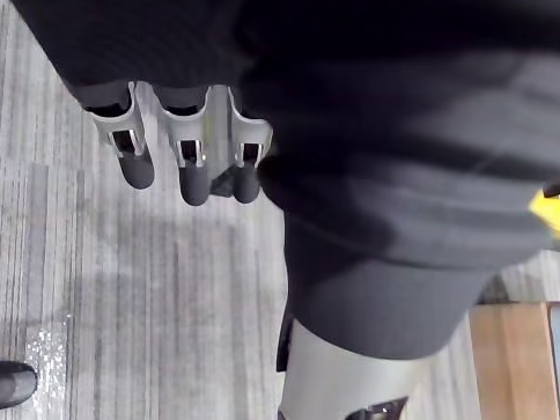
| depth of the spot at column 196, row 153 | 16.4 centimetres |
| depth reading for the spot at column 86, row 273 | 53.1 centimetres |
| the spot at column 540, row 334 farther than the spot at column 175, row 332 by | 48.0 centimetres |
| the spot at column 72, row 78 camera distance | 10.2 centimetres |
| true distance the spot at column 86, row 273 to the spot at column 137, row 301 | 9.1 centimetres |
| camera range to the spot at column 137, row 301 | 55.7 centimetres |
